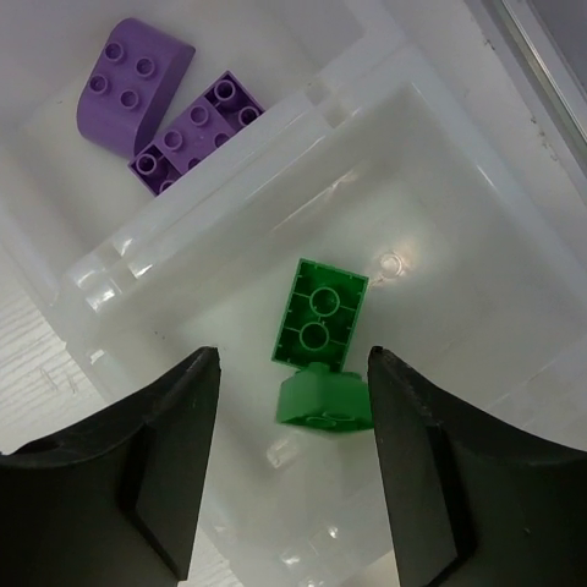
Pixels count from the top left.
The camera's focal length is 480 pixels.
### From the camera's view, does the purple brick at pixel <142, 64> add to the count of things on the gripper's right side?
No.

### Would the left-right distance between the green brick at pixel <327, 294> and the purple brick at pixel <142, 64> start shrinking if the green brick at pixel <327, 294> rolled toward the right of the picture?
No.

